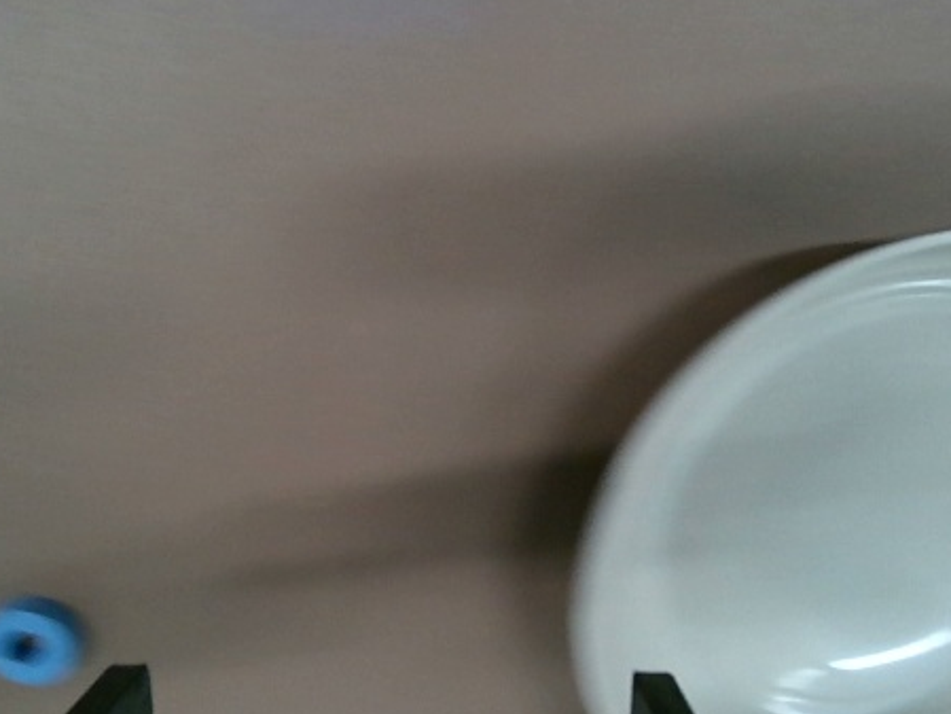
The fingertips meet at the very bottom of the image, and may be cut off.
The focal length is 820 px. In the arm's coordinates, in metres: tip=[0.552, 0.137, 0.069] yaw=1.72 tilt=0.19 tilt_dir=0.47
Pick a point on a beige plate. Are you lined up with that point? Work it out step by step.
Beige plate: pixel (723, 513)
Spot straight below the gripper: (395, 524)
Offset right in the picture ≈ 0.094 m
Offset up in the picture ≈ 0.001 m
Picture right, in the arm's axes = (cos(yaw), sin(yaw)) = (cos(1.72), sin(1.72)) = (-0.149, 0.989)
Picture up, in the arm's axes = (-sin(yaw), cos(yaw)) = (-0.989, -0.149)
Move = offset right × picture right + offset up × picture up = 0.094 × (-0.149, 0.989) + 0.001 × (-0.989, -0.149) = (-0.015, 0.093) m
Goal = tip + move = (0.552, 0.137) + (-0.015, 0.093) = (0.537, 0.230) m
Length of the move = √((-0.015)² + 0.093²) = 0.094 m
Lined up (within 0.02 m)? 0.094 ≥ 0.02, so no
